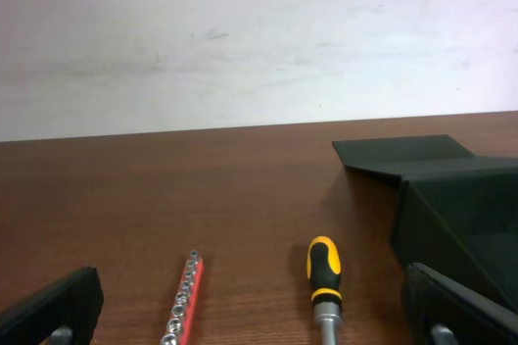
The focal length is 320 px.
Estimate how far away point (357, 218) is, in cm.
37.8
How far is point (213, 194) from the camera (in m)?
0.430
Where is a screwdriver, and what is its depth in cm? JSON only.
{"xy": [323, 257], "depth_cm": 28.8}
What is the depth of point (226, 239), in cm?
35.5
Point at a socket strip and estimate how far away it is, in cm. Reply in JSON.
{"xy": [181, 315], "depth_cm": 25.3}
